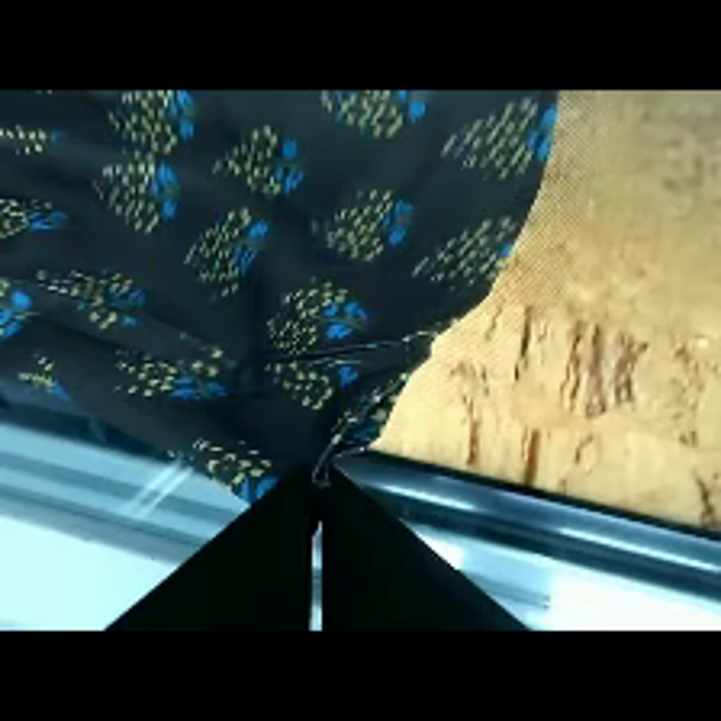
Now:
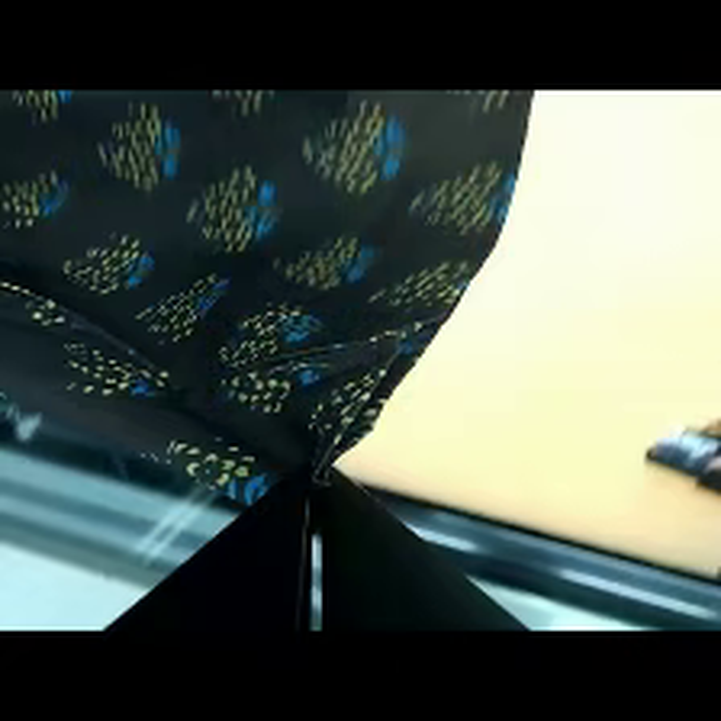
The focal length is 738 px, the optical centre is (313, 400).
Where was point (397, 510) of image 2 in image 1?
[392, 470]
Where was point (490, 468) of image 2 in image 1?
[492, 425]
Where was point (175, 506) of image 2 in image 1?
[160, 472]
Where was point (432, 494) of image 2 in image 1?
[430, 453]
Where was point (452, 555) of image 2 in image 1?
[449, 512]
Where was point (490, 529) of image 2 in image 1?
[492, 489]
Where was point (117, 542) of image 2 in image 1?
[100, 507]
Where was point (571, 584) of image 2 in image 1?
[577, 546]
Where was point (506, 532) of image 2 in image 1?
[509, 493]
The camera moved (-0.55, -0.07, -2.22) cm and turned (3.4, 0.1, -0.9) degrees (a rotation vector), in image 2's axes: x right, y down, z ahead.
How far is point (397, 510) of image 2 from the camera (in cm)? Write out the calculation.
In image 1: (392, 470)
Lens distortion: small
Corrected for the turn = (392, 470) rotated by (-3.4, -0.1, 0.9) degrees = (390, 516)
Parallax in x = 390 - 397 = -7 px, too small to triangulate
Depth by eye: about 33.2 cm
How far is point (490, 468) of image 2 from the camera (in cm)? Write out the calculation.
In image 1: (492, 425)
Lens distortion: small
Corrected for the turn = (492, 425) rotated by (-3.4, -0.1, 0.9) degrees = (491, 472)
Parallax in y = 472 - 468 = 4 px, too small to triangulate
Depth by eye: about 31.5 cm
